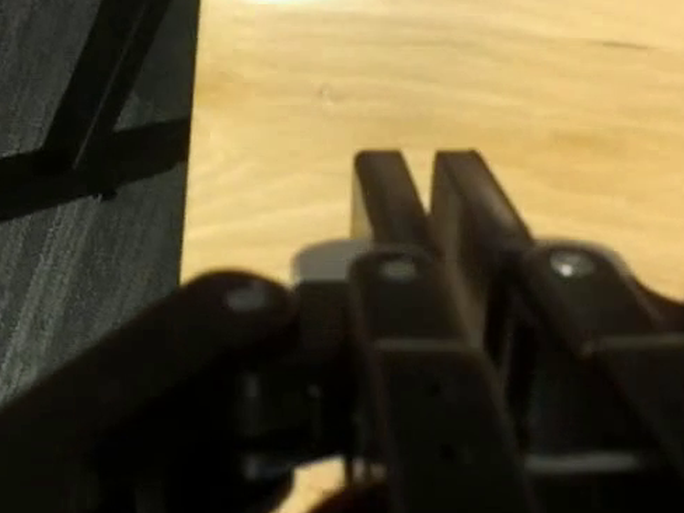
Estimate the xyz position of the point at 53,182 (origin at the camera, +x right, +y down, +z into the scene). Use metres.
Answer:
(-0.249, -0.064, 0.871)

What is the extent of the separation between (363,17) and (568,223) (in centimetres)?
7.2

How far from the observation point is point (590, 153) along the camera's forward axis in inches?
9.63

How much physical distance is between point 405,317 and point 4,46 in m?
1.376

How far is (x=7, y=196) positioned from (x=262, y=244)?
58.9 centimetres

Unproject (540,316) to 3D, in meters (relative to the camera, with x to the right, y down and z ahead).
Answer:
(0.023, 0.007, 0.123)

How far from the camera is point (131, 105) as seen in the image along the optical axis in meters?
1.289

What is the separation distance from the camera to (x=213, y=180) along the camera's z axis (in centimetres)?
28.7

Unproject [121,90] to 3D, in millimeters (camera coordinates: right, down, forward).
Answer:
(-192, -145, 876)

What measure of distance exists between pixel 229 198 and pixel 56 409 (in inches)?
7.53

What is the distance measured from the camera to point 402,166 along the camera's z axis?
0.163 m

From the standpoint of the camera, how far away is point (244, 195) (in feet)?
0.933

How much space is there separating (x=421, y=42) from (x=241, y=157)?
0.061 metres

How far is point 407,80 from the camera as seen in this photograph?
0.847ft

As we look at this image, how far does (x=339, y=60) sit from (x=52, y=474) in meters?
0.189

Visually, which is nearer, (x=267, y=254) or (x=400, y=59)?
(x=400, y=59)

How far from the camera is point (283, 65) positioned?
27.0 centimetres

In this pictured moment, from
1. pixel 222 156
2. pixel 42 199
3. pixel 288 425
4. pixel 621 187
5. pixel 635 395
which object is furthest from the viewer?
pixel 42 199

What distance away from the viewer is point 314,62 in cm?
26.7

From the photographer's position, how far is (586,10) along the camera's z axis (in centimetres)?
23.7

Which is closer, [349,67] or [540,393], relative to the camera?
[540,393]

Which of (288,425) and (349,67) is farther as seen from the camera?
(349,67)

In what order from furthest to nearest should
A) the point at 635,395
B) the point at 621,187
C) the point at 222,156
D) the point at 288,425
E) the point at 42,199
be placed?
the point at 42,199 → the point at 222,156 → the point at 621,187 → the point at 288,425 → the point at 635,395
